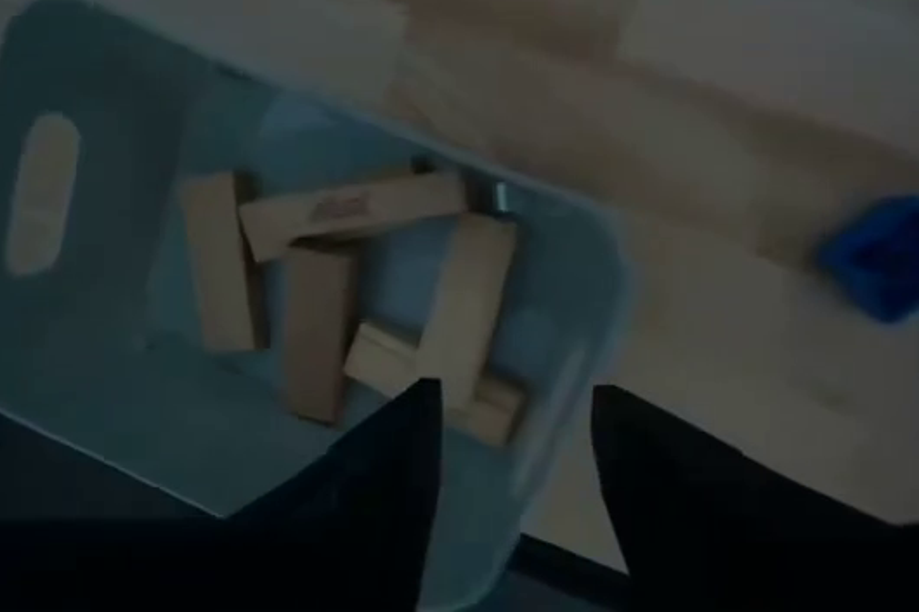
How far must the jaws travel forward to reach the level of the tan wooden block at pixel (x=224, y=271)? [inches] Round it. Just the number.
5
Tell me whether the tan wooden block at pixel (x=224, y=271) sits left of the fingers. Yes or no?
yes
